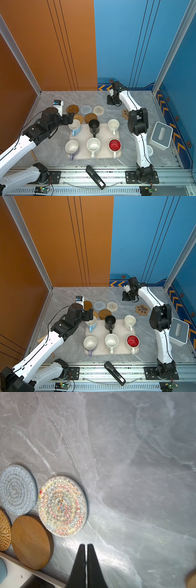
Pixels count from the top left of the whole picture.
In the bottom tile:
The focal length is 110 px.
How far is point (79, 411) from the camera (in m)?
0.18
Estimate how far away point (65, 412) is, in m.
0.19
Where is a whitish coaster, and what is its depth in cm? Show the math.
Pixel: (62, 505)
Endpoints: (59, 475), (66, 536)
Span in pixels = √((66 − 59)² + (536 − 475)²) = 61 px
Real span ≈ 10.6 cm
Distance = focal length × real span ÷ span in pixels = 110 × 10.6 ÷ 61 = 19.1 cm
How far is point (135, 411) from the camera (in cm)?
15.2
